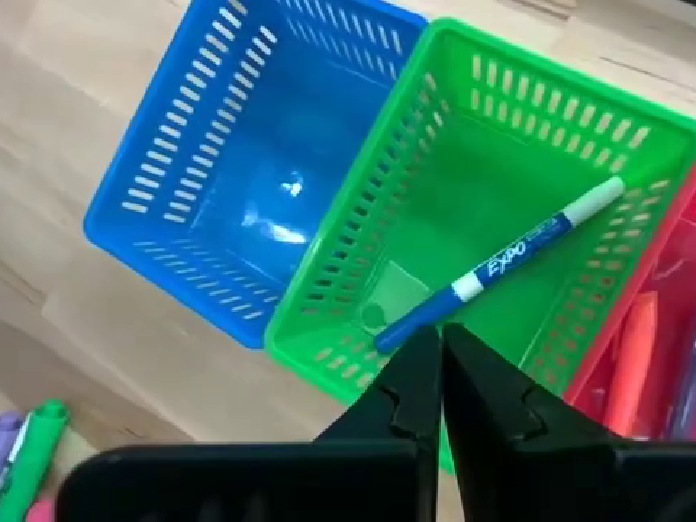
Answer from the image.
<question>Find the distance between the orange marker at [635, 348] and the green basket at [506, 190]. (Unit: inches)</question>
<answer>Approx. 3.6in.</answer>
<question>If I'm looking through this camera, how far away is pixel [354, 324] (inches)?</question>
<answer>Approx. 9.5in.</answer>
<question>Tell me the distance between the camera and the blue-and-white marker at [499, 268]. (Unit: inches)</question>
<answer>Approx. 8.2in.</answer>
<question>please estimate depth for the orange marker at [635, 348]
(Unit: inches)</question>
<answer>Approx. 7.4in.</answer>
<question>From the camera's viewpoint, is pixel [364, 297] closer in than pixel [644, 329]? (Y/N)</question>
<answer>N.</answer>
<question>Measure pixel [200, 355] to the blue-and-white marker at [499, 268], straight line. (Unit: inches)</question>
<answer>Approx. 6.8in.</answer>
